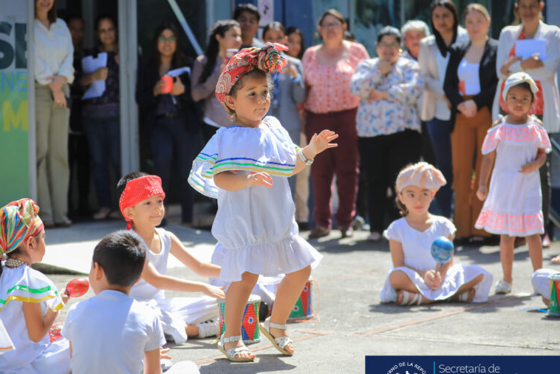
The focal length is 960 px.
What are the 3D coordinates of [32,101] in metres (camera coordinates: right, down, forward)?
(-2.20, -0.76, 8.55)

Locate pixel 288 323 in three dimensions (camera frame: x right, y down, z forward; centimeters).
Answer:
(5, 79, 554)

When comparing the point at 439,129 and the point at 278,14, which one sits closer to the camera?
the point at 439,129

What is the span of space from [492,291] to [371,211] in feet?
7.97

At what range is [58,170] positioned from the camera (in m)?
8.92

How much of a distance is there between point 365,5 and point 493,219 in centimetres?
615

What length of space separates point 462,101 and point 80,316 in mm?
5528

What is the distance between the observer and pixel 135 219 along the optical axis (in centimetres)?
508

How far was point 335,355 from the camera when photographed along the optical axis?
467 centimetres

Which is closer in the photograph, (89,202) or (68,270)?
(68,270)

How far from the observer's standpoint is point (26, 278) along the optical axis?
413cm

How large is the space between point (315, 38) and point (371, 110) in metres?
3.16

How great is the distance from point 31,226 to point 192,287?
3.33ft

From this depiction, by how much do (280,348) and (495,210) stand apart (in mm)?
2549

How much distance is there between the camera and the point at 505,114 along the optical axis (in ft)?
26.4

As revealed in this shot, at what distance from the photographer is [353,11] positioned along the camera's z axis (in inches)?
474

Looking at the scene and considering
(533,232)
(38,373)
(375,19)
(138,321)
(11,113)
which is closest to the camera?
(138,321)

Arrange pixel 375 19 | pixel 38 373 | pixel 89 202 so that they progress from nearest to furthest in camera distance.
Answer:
pixel 38 373, pixel 89 202, pixel 375 19

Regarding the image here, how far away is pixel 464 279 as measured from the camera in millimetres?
6142

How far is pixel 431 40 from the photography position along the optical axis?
28.7 feet

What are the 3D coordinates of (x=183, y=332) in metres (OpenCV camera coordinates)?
(-0.51, 0.76, 5.02)

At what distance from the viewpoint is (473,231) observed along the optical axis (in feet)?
28.3

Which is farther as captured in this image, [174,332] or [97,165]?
[97,165]
